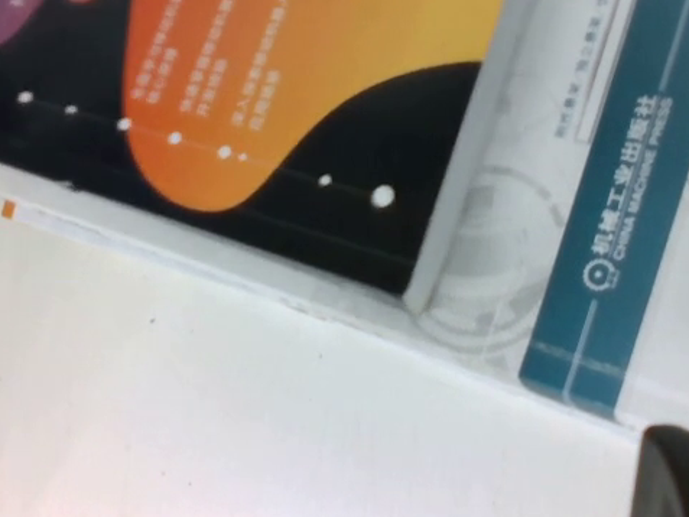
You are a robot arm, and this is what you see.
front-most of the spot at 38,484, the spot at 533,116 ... The spot at 533,116
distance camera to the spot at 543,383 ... 181 millimetres
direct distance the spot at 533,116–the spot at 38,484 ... 231 millimetres
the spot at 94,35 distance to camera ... 251 millimetres
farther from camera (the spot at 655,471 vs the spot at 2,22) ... The spot at 2,22
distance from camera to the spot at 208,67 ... 230 millimetres
